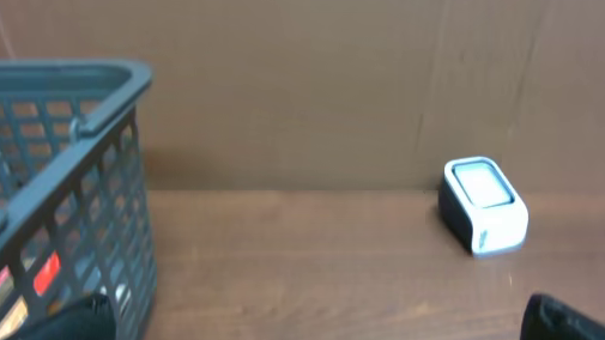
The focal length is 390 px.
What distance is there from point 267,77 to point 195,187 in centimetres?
25.2

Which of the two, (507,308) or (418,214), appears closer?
(507,308)

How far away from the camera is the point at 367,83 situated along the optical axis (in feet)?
1.982

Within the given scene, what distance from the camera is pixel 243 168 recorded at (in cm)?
69.8

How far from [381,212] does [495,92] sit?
25.7 centimetres

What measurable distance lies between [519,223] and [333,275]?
26.7 centimetres

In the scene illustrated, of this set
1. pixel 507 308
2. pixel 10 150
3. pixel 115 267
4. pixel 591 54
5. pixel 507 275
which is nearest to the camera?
pixel 115 267

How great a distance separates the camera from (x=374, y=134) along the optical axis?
647mm

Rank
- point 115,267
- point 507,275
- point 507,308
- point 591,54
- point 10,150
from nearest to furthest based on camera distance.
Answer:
point 115,267
point 10,150
point 507,308
point 507,275
point 591,54

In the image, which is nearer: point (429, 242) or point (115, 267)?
point (115, 267)

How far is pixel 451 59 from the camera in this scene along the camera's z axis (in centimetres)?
57.6

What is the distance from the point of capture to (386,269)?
520 millimetres

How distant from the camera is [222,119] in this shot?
0.654m

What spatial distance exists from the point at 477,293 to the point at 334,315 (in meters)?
0.184

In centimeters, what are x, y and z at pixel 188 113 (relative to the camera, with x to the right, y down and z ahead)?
(-18.8, -9.4, 65.3)

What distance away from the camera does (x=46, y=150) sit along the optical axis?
427 mm

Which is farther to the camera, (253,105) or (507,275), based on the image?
(253,105)

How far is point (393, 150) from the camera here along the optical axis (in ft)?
2.161

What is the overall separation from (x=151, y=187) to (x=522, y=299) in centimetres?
62.5

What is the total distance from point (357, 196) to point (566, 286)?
1.060 feet

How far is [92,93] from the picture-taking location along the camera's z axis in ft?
1.308

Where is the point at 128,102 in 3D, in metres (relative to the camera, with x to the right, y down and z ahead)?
(-0.135, -0.052, 0.306)

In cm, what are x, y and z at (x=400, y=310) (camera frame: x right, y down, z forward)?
(11.8, 17.0, 46.1)
